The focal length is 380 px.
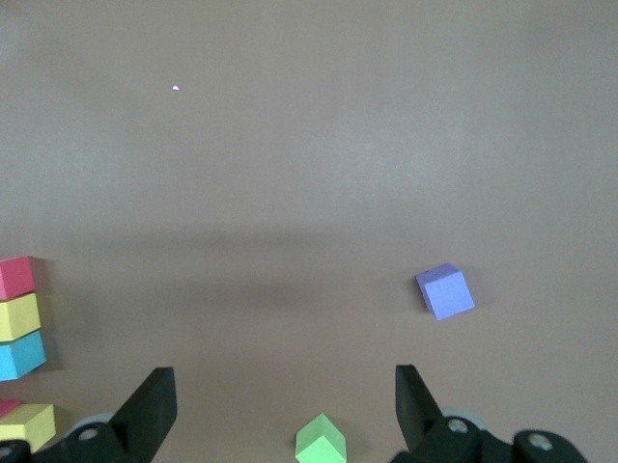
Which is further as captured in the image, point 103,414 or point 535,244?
point 103,414

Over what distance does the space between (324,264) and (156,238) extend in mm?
284

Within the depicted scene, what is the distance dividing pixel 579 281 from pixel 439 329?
9.16 inches

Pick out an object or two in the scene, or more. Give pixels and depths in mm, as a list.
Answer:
- green cube (320, 442): 581 mm
- purple cube (444, 291): 545 mm

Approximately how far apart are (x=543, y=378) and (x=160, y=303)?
0.65m

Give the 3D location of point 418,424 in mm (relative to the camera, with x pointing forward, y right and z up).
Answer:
(117, 34, -61)

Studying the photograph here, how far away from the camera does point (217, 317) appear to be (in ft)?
2.08

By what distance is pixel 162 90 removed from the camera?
0.59 meters

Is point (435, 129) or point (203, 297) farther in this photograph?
point (203, 297)

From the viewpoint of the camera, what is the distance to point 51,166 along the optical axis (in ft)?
2.03

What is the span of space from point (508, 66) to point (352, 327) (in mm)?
473

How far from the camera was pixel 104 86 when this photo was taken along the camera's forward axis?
1.966ft

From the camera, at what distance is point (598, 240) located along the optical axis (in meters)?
0.58

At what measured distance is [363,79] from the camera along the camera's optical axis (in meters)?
0.57

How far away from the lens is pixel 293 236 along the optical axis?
610 mm

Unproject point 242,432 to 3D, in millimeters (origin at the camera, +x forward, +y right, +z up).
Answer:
(655, -121, -352)

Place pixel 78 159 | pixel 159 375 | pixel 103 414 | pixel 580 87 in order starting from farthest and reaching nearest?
pixel 103 414, pixel 78 159, pixel 580 87, pixel 159 375

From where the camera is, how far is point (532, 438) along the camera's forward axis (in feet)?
0.32
